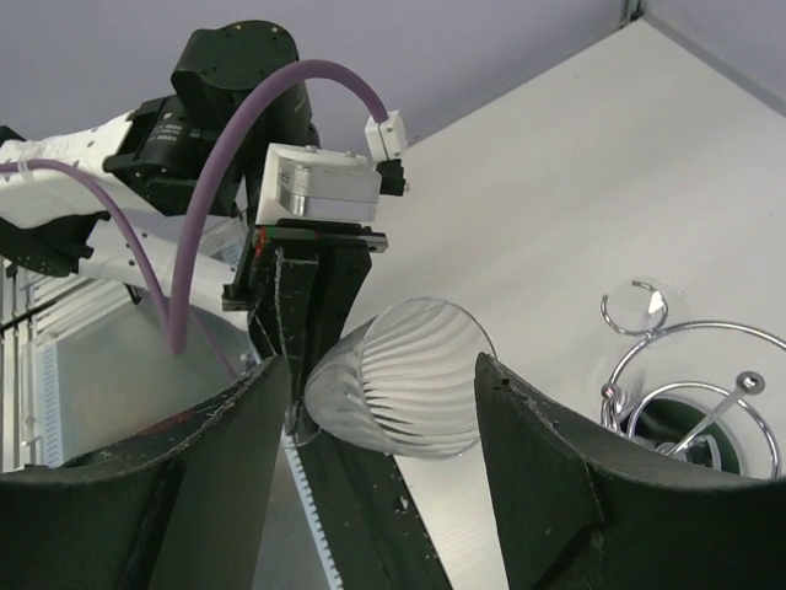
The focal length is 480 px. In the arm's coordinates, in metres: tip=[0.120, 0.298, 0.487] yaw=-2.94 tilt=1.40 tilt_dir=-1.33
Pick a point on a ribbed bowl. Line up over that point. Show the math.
Ribbed bowl: pixel (421, 412)
Spot straight below the gripper: (406, 401)
Offset right in the picture: about 0.005 m
Offset up in the picture: about -0.004 m
Picture right, in the arm's axes = (cos(yaw), sin(yaw)) = (cos(-2.94), sin(-2.94)) = (-0.980, -0.200)
Picture up, in the arm's axes = (-sin(yaw), cos(yaw)) = (0.200, -0.980)
Move = offset right * picture right + offset up * picture up = 0.005 * (-0.980, -0.200) + (-0.004) * (0.200, -0.980) = (-0.006, 0.003) m
New position = tip + move = (0.120, 0.298) + (-0.006, 0.003) = (0.114, 0.301) m
Length of the move = sqrt((-0.006)^2 + 0.003^2) = 0.007 m
Lined up before moving (within 0.02 m)? 0.007 < 0.02, so yes
